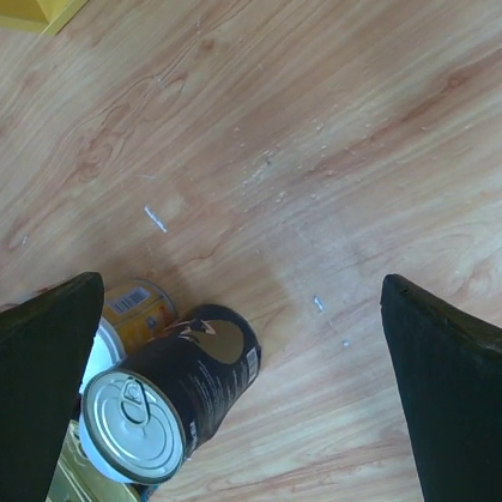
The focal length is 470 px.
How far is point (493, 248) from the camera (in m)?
0.269
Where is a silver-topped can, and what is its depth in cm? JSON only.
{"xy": [150, 410], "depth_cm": 26.7}
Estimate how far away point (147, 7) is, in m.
0.326
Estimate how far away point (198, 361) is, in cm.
29.2
